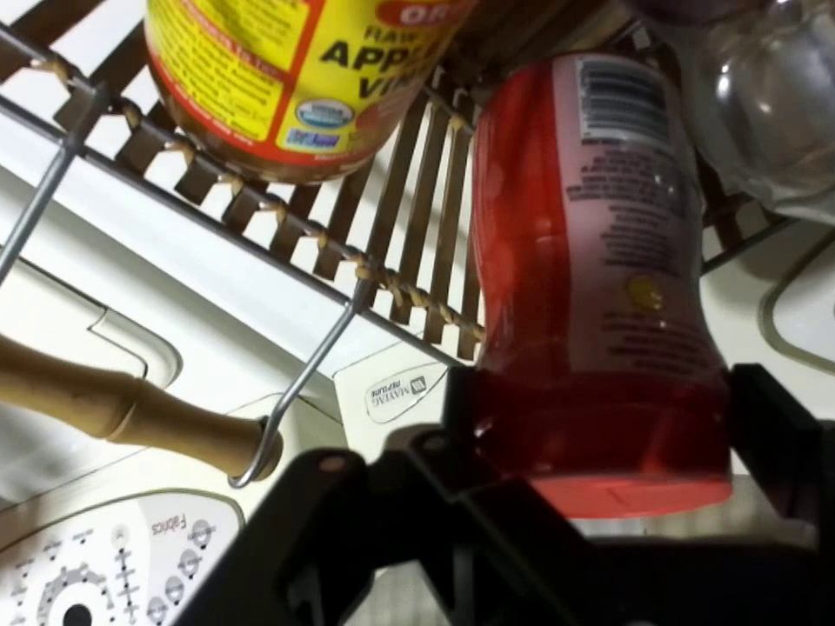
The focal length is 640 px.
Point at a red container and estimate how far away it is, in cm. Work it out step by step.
Position in the image: (591, 262)
Edge pixels: (481, 289), (698, 282)
Span in the image = sqrt((698 - 481)^2 + (289 - 282)^2) = 217 px
Real span: about 5.5 cm
Distance = focal length * real span / span in the image = 640 * 5.5 / 217 = 16.2 cm
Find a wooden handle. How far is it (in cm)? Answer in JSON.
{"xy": [116, 406], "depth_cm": 19.0}
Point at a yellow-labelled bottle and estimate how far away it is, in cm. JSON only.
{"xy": [304, 78], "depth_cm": 13.8}
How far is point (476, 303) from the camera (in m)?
0.27
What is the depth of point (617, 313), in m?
0.14
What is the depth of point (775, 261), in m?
0.30
